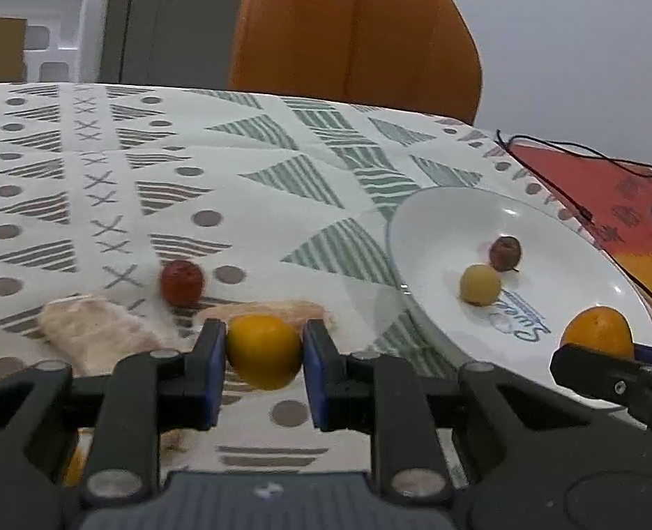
(1) depth from camera for the spot at (376, 335)
No need to be exact. Use a full sentence.
Solution: Seen from the camera, the spot at (376, 335) lies at a depth of 29 cm.
(2) The spot at (98, 4): more than 200 cm from the lens or not? Return a boolean.
Solution: False
(3) Estimate how far the spot at (293, 293) lies from the spot at (500, 141) in the physical scene. No need to be exact. Use a full sentence.
Solution: The spot at (293, 293) lies at a distance from the spot at (500, 141) of about 44 cm.
(4) Distance, the spot at (312, 274) to the spot at (98, 4)? No need to be exact. Use a full sentence.
Solution: The real-world distance between the spot at (312, 274) and the spot at (98, 4) is approximately 147 cm.
(5) Estimate depth: the spot at (500, 141). No need to be exact. Use a full sentence.
Solution: The spot at (500, 141) has a depth from the camera of 62 cm.
(6) Please estimate how far the spot at (302, 35) lies from the spot at (252, 110). No need to be exact. Use a full sentence.
Solution: The spot at (302, 35) and the spot at (252, 110) sit about 31 cm from each other.
